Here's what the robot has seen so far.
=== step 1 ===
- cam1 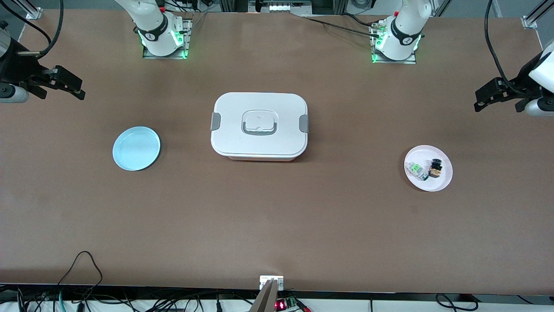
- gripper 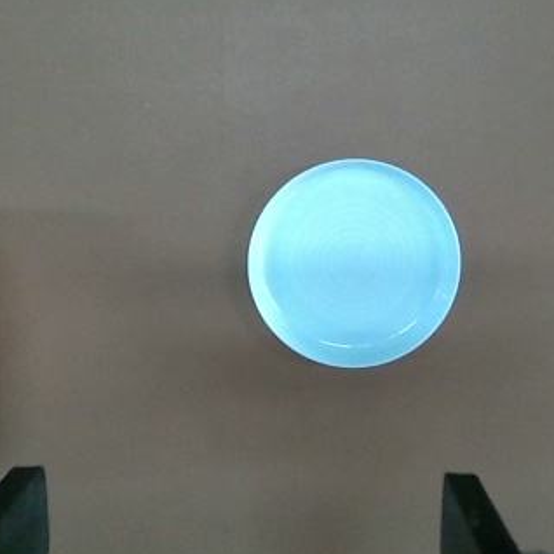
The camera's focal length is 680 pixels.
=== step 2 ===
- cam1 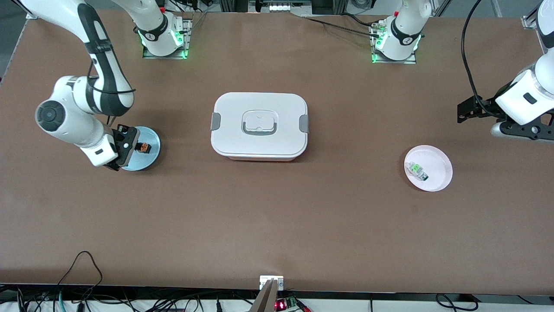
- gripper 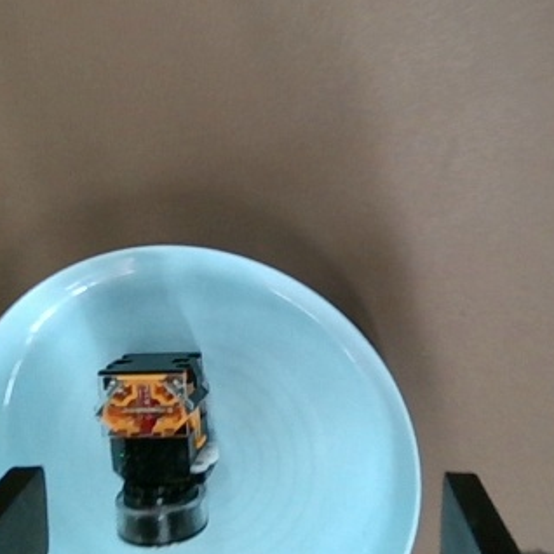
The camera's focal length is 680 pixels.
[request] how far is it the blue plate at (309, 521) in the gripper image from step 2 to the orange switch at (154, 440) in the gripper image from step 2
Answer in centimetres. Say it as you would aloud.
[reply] eight centimetres
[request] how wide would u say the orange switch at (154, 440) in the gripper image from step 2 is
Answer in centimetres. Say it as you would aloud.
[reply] four centimetres
